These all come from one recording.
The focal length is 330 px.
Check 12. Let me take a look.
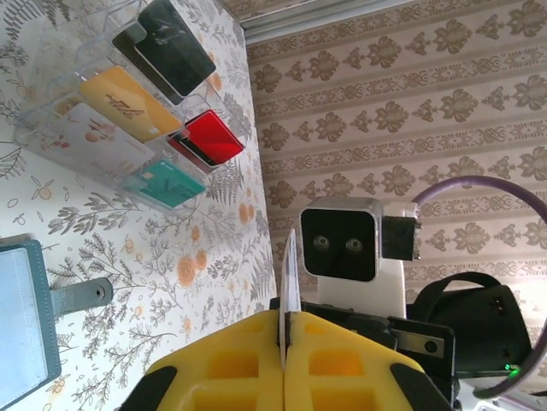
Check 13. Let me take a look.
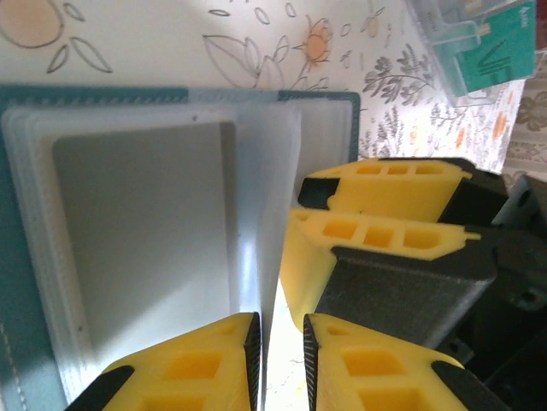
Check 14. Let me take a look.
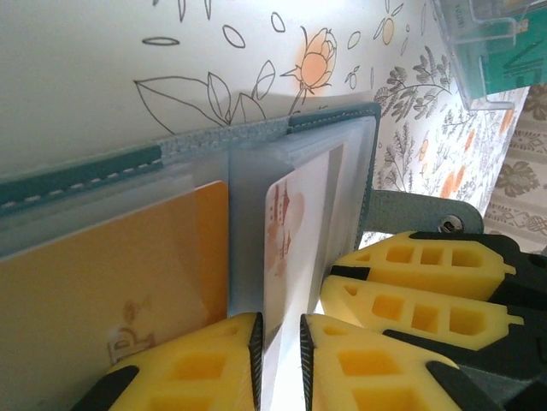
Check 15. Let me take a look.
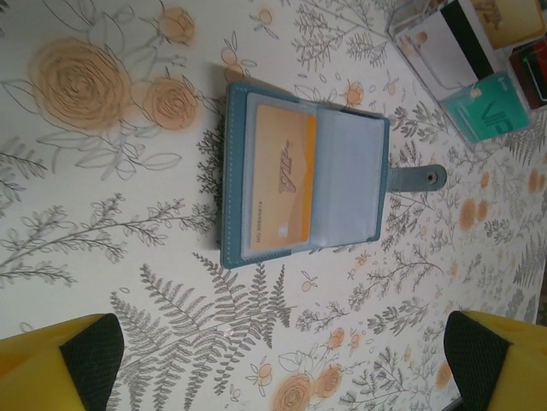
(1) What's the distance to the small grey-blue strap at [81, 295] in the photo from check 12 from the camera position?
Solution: Roughly 10.0 inches
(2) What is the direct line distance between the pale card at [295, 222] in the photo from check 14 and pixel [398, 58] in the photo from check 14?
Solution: Roughly 4.0 inches
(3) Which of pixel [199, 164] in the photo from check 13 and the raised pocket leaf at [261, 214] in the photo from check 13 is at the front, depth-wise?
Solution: Pixel [199, 164] in the photo from check 13
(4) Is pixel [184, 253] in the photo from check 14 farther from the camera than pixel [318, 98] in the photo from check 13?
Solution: No
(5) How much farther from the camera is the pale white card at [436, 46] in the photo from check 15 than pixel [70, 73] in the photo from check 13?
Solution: 7.6 inches
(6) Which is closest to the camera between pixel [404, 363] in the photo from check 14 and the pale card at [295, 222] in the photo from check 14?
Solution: Pixel [404, 363] in the photo from check 14
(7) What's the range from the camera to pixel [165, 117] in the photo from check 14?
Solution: Roughly 2.8 inches
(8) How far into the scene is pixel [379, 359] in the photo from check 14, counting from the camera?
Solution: Roughly 2.7 inches
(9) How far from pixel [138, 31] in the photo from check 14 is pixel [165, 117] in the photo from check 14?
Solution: Roughly 0.7 inches
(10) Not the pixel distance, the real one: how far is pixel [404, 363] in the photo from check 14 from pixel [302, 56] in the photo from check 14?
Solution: Roughly 3.2 inches
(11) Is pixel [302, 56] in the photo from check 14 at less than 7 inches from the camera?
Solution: Yes
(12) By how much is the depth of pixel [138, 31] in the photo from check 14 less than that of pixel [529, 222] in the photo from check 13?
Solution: 1.6 inches
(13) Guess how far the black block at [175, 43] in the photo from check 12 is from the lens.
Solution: Roughly 10.9 inches
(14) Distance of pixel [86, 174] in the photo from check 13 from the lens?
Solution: Roughly 3.1 inches
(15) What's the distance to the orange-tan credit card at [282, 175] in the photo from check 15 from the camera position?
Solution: Roughly 8.3 inches
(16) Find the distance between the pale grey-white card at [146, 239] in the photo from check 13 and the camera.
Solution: Roughly 3.7 inches
